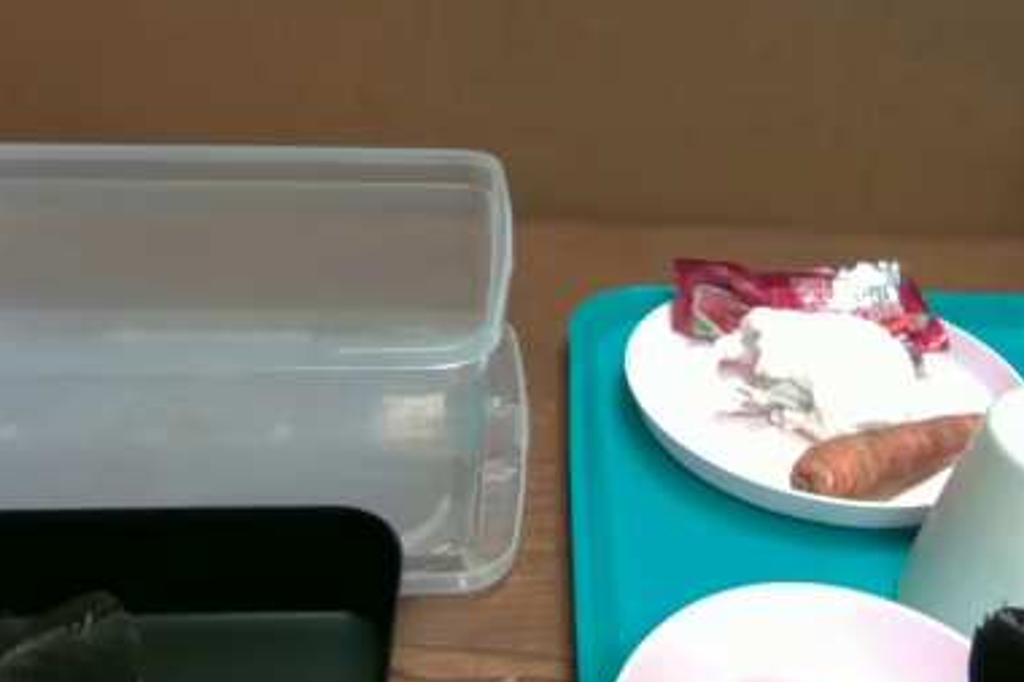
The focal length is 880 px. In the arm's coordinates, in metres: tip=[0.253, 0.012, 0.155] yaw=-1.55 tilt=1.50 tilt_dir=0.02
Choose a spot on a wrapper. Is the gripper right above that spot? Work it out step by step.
Wrapper: pixel (731, 289)
Spot straight below the gripper: below the picture
Gap right in the picture: about 0.093 m
Gap up in the picture: about 0.328 m
Picture right, in the arm's axes = (cos(yaw), sin(yaw)) = (cos(-1.55), sin(-1.55)) = (0.021, -1.000)
Picture up, in the arm's axes = (-sin(yaw), cos(yaw)) = (1.000, 0.021)
Move = gap right * picture right + gap up * picture up = 0.093 * (0.021, -1.000) + 0.328 * (1.000, 0.021) = (0.330, -0.086) m
New position = tip + move = (0.253, 0.012) + (0.330, -0.086) = (0.583, -0.074) m
Distance to move = sqrt(0.330^2 + (-0.086)^2) = 0.341 m
Lined up (within 0.02 m)? 0.341 >= 0.02, so no
